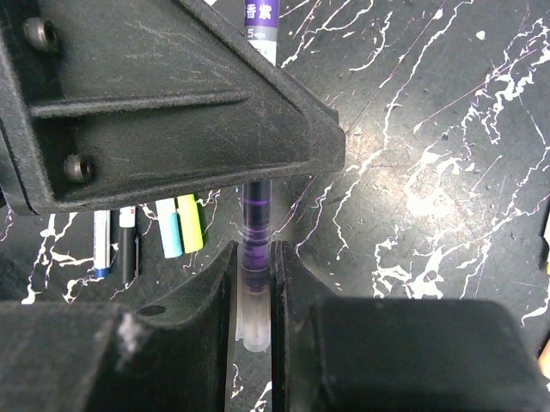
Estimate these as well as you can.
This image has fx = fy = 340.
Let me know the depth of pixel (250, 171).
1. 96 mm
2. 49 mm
1
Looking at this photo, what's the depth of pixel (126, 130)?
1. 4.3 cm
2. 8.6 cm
2
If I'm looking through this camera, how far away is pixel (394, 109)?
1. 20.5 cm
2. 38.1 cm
1
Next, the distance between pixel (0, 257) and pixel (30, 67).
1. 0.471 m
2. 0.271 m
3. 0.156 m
2
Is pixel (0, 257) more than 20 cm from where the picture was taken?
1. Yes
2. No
1
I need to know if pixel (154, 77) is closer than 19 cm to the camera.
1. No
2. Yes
2
